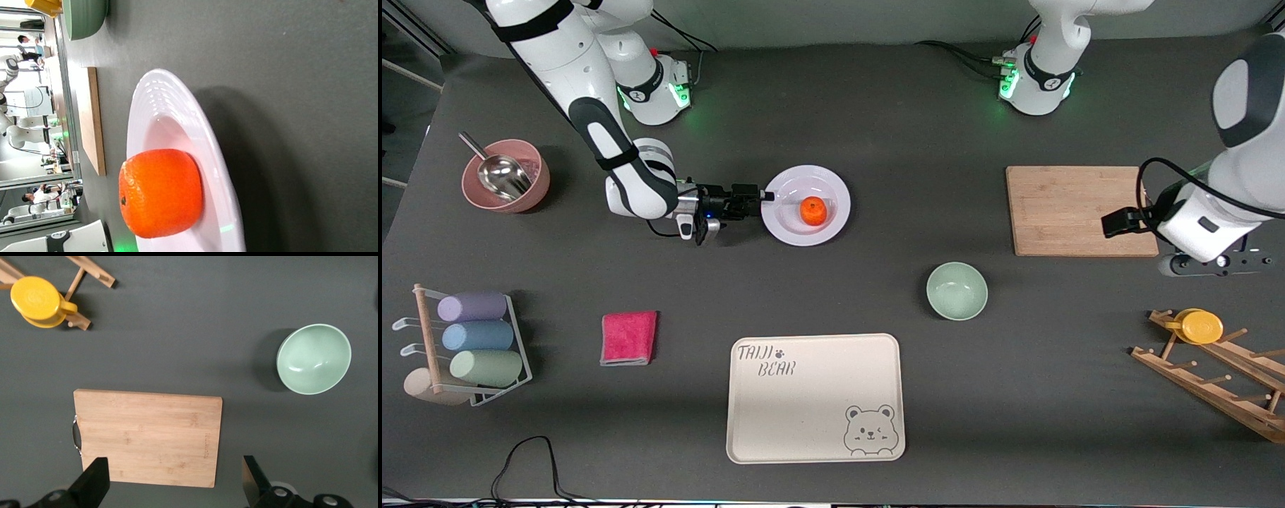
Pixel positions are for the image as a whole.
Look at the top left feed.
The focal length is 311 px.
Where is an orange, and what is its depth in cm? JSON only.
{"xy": [161, 192], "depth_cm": 21.1}
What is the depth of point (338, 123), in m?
0.123
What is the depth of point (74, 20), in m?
0.421
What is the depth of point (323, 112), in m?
0.130
